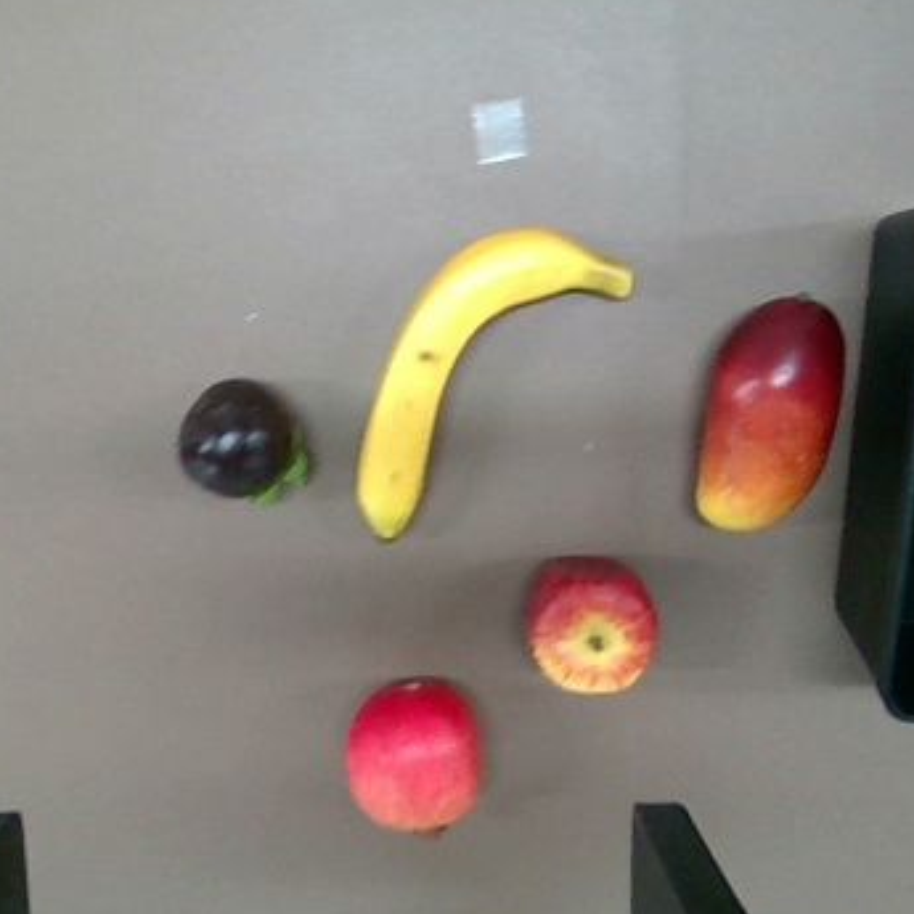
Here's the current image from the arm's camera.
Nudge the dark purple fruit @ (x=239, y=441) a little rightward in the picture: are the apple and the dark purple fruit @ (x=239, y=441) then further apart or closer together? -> Closer together.
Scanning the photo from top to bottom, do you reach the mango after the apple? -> No.
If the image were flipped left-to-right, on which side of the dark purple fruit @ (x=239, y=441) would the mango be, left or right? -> Left.
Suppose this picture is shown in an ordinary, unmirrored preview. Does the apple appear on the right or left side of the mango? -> Left.
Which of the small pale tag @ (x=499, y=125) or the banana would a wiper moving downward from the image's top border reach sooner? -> The small pale tag.
